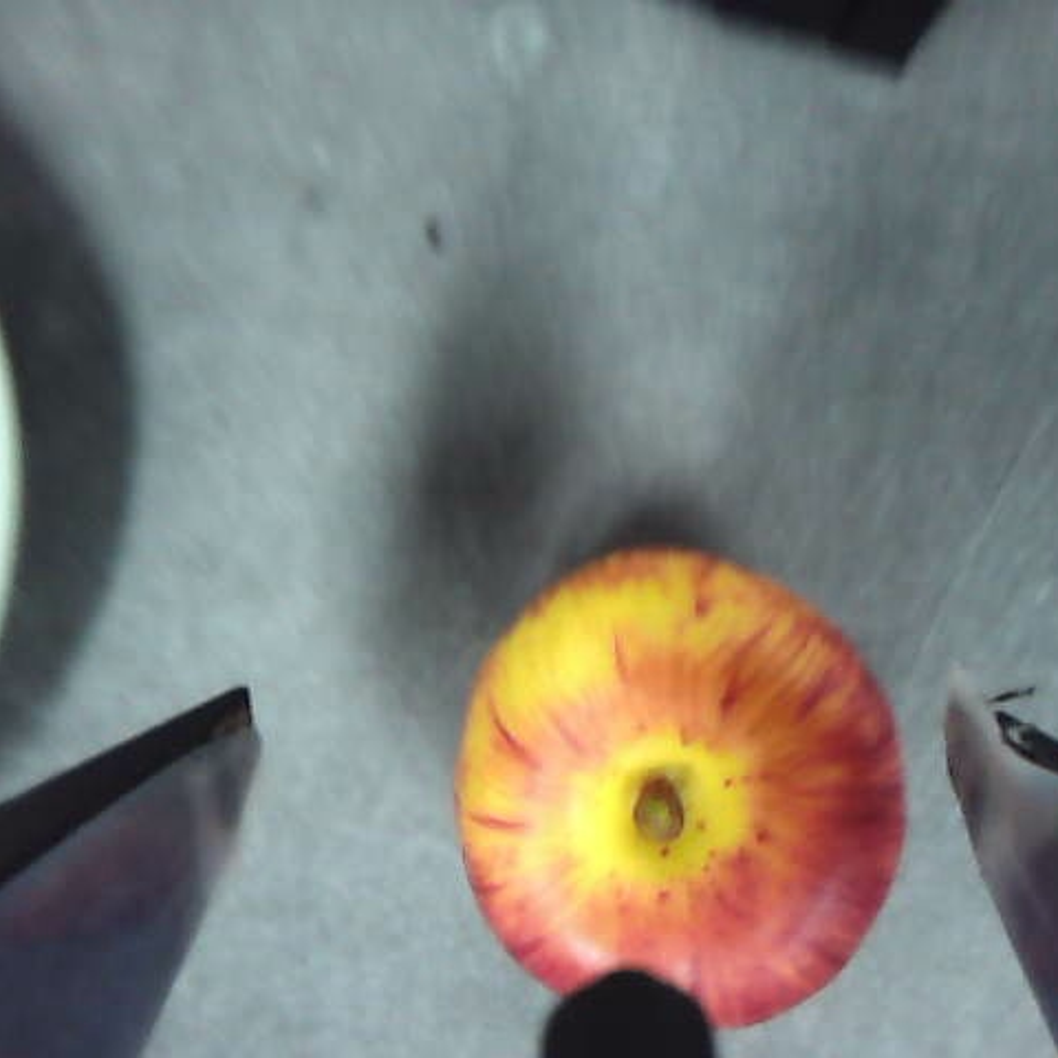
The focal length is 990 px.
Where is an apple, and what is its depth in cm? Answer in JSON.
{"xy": [679, 770], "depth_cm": 14.0}
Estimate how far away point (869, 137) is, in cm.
21.1
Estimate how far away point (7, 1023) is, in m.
0.08
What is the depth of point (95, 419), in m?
0.20
